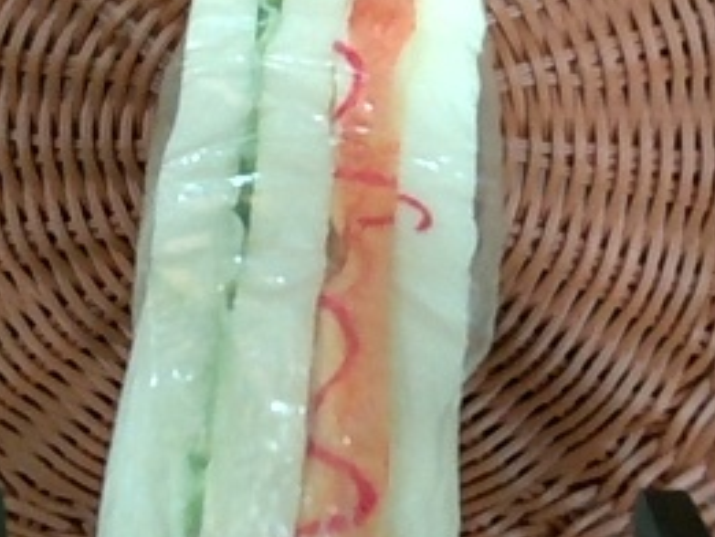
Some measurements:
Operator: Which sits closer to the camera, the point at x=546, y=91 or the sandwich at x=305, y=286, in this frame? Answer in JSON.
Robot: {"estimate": "sandwich at x=305, y=286"}
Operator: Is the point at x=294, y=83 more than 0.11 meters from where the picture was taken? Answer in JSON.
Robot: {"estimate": true}
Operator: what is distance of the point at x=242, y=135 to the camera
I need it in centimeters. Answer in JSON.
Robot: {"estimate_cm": 17}
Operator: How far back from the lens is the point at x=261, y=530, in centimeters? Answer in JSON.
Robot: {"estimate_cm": 14}
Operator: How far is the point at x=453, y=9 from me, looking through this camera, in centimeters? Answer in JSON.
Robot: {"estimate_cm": 18}
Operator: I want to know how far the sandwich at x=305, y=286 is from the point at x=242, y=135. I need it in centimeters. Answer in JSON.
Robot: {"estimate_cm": 3}
